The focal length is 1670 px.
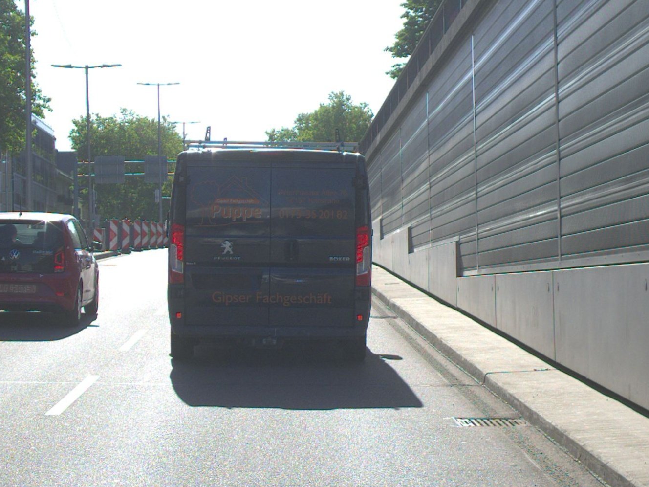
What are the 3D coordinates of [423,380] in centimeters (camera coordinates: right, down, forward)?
(93, 127, 1574)

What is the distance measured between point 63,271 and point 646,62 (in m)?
10.8

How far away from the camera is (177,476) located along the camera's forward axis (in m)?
9.78

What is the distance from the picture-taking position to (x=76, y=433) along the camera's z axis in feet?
37.9

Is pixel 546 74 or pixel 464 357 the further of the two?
pixel 464 357

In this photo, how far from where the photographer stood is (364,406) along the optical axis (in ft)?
44.2

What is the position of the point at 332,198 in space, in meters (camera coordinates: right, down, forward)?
(0.07, -0.43, 16.08)

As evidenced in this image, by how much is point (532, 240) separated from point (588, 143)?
3460 mm

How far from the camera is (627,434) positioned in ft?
35.9

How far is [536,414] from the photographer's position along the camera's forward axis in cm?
1256

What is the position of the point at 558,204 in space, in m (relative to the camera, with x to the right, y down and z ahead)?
(2.20, -0.37, 15.75)

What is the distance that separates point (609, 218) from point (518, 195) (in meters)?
5.28

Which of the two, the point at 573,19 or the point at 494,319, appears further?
the point at 494,319

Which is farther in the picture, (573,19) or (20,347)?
(20,347)

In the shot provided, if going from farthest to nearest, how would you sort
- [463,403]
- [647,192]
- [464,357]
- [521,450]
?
1. [464,357]
2. [463,403]
3. [647,192]
4. [521,450]

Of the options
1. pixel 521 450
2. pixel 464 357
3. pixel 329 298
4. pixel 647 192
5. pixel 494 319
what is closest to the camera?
pixel 521 450

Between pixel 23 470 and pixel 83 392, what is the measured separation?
165 inches

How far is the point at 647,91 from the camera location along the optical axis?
38.5ft

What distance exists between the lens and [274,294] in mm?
16071

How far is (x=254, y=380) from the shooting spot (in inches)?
613

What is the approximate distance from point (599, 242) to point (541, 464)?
366 cm

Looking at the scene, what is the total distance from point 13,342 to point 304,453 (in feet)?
29.4

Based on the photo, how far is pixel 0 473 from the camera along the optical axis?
9.88 meters
